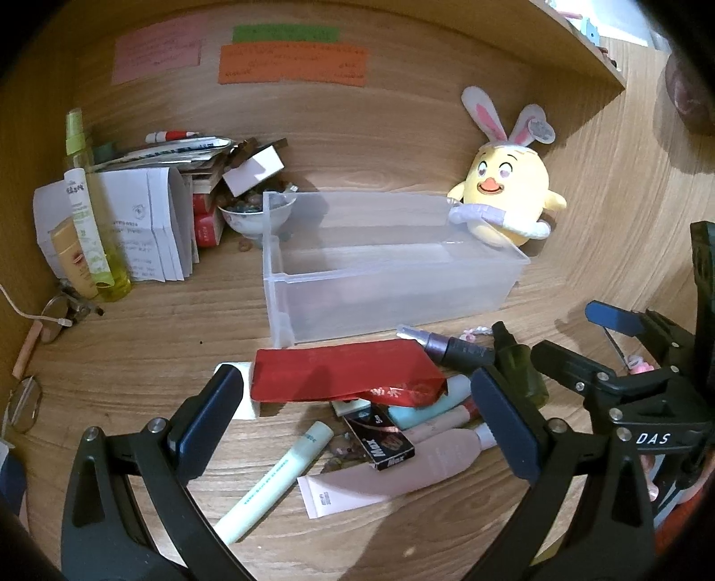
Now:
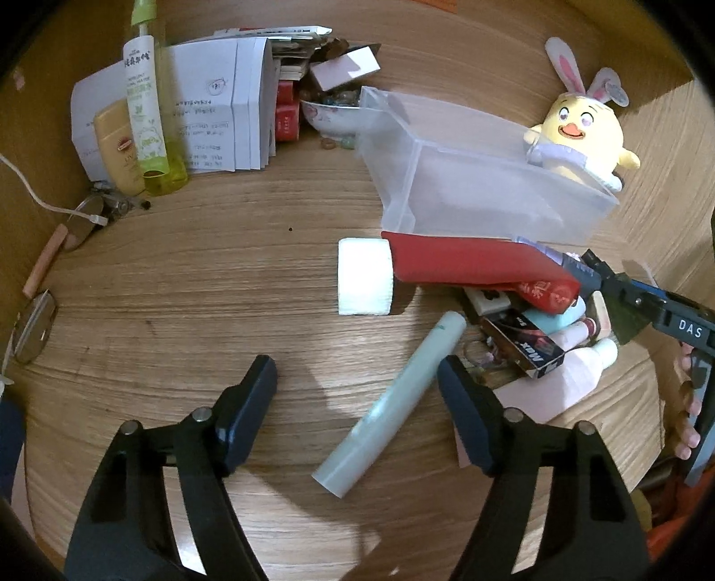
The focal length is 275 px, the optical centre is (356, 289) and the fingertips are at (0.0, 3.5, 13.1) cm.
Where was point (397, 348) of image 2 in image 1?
[270, 442]
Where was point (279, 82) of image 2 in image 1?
[193, 196]
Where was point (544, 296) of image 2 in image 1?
[403, 394]
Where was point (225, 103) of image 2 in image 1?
[147, 226]
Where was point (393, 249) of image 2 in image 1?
[256, 374]
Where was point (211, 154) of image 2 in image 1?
[145, 266]
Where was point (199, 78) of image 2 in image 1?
[125, 203]
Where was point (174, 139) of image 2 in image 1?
[116, 253]
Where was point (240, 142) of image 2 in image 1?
[164, 258]
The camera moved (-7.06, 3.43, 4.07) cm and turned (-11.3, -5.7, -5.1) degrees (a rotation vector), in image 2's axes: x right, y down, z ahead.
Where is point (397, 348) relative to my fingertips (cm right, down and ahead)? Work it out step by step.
Match in image 1: (270, 442)
Lens distortion: too large to triangulate
Depth by eye ≈ 14.0 cm
Right of the camera = (x - centre x) · depth / focal length = (397 - 356) · 14.0 / 275 = 2.1 cm
Down from the camera = (y - centre y) · depth / focal length = (348 - 289) · 14.0 / 275 = 3.0 cm
From the fingertips = (right, down, depth) - fingertips = (2.1, 3.0, 14.0) - (0.0, 3.5, 13.1) = (2.1, -0.5, 0.9) cm
If I closed now, would that point be between the fingertips? maybe
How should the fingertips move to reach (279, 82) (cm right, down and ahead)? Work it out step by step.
Match in image 1: (193, 196)
Lens distortion: too large to triangulate
Depth by eye ≈ 21.0 cm
Right of the camera ≈ -7.7 cm
Down from the camera ≈ -20.6 cm
From the fingertips = (right, down, depth) - fingertips = (-7.7, -20.6, 21.0) - (0.0, 3.5, 13.1) = (-7.7, -24.1, 7.9) cm
If I closed now, would that point be between the fingertips? no
